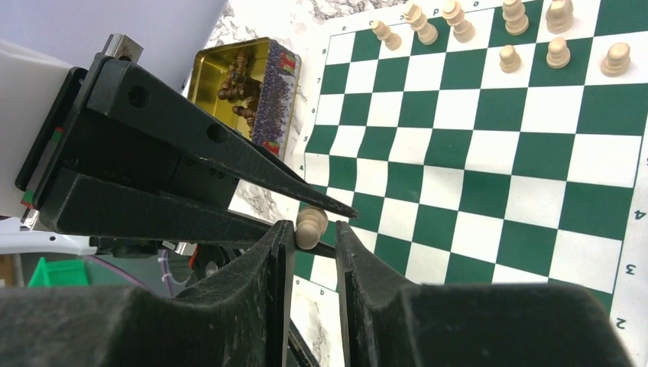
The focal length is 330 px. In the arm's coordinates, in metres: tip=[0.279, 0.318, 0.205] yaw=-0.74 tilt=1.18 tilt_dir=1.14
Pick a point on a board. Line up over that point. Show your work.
Board: at (484, 160)
Spot straight below the gripper: (319, 228)
Error right in the picture: about 0.040 m
Error up in the picture: about 0.065 m
Picture right, in the arm's axes = (cos(yaw), sin(yaw)) = (cos(-0.74), sin(-0.74)) = (0.738, -0.674)
Picture up, in the arm's axes = (-sin(yaw), cos(yaw)) = (0.674, 0.738)
Move = error right * picture right + error up * picture up = 0.040 * (0.738, -0.674) + 0.065 * (0.674, 0.738) = (0.073, 0.021) m
New position = tip + move = (0.279, 0.318) + (0.073, 0.021) = (0.352, 0.339) m
Length of the move = sqrt(0.073^2 + 0.021^2) = 0.076 m
Lined up before the move (within 0.02 m)? 0.076 >= 0.02, so no
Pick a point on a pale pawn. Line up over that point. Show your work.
Pale pawn: at (615, 65)
Spot straight below the gripper: (319, 228)
Error right in the picture: about 0.133 m
Error up in the picture: about 0.114 m
Picture right, in the arm's axes = (cos(yaw), sin(yaw)) = (cos(-0.74), sin(-0.74)) = (0.738, -0.674)
Picture up, in the arm's axes = (-sin(yaw), cos(yaw)) = (0.674, 0.738)
Move = error right * picture right + error up * picture up = 0.133 * (0.738, -0.674) + 0.114 * (0.674, 0.738) = (0.175, -0.006) m
New position = tip + move = (0.279, 0.318) + (0.175, -0.006) = (0.454, 0.312) m
Length of the move = sqrt(0.175^2 + (-0.006)^2) = 0.175 m
Lined up before the move (within 0.02 m)? 0.175 >= 0.02, so no
